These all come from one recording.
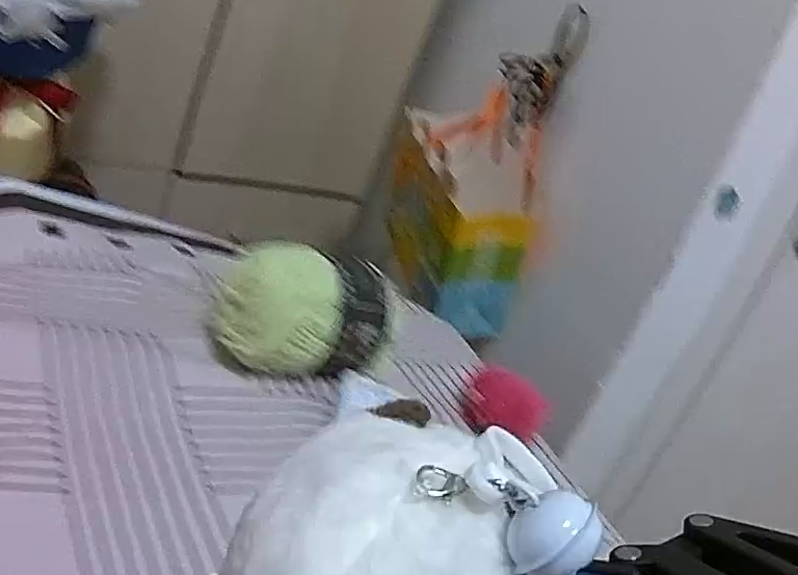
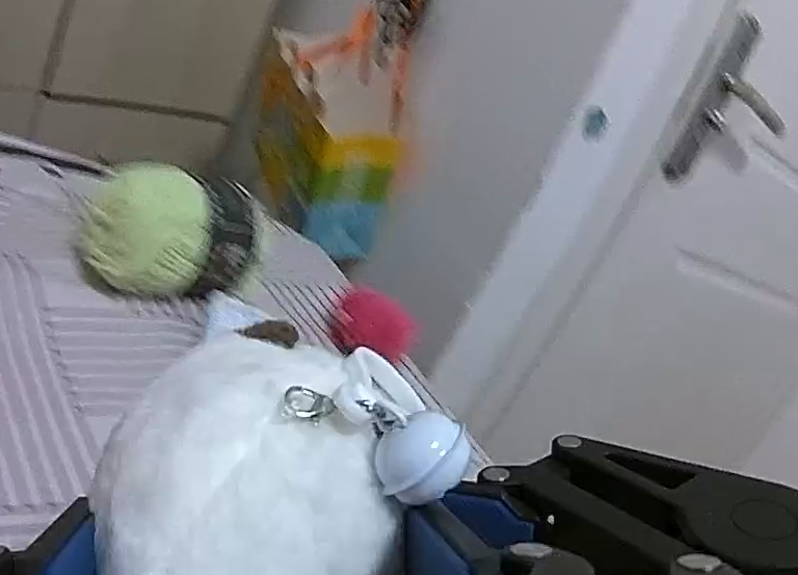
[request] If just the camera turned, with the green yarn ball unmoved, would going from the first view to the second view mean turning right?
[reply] Yes
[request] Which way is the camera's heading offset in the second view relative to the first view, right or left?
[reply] Right
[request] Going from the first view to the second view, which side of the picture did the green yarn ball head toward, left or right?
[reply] Left
